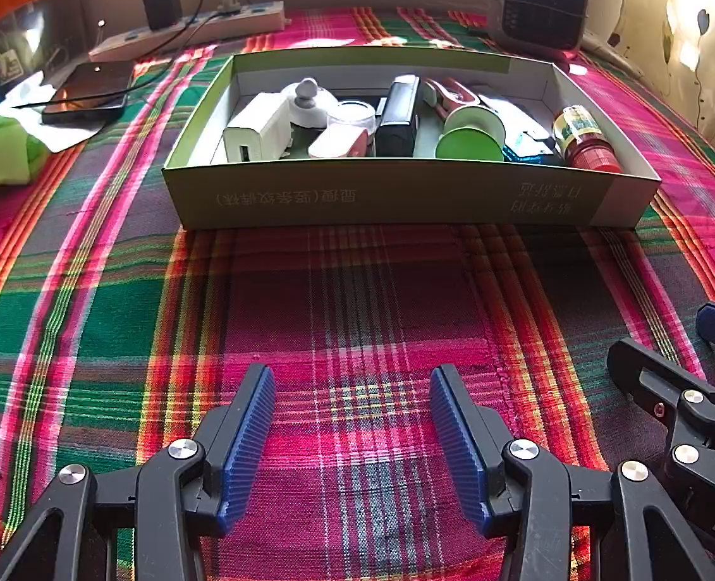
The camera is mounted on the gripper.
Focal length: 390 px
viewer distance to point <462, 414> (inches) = 4
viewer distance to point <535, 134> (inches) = 8
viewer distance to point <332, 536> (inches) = 4
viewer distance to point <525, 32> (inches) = 13
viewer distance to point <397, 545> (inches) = 4
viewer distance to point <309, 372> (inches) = 5
